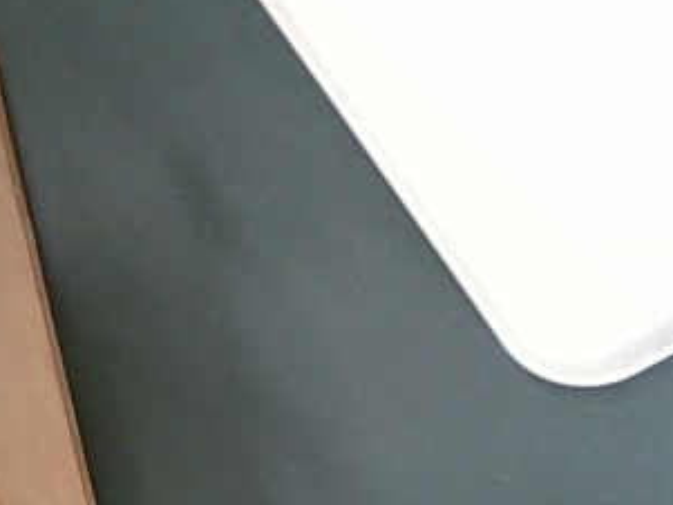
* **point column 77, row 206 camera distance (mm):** 401
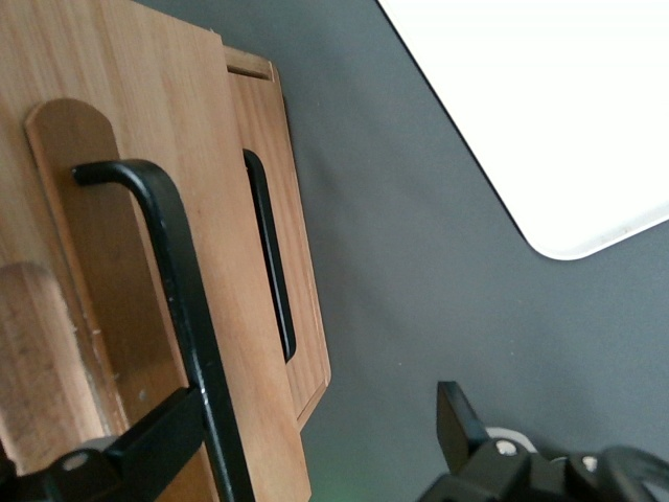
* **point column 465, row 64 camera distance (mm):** 331
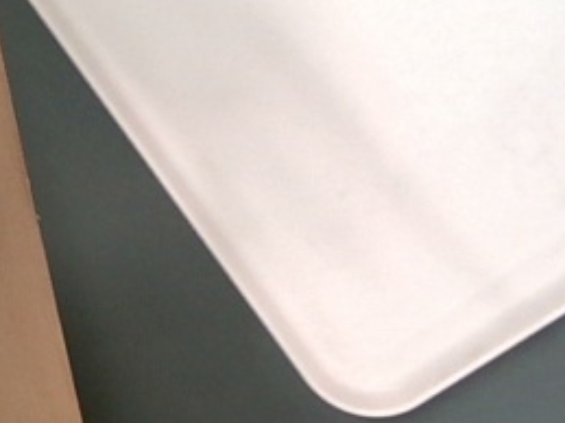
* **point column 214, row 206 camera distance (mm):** 384
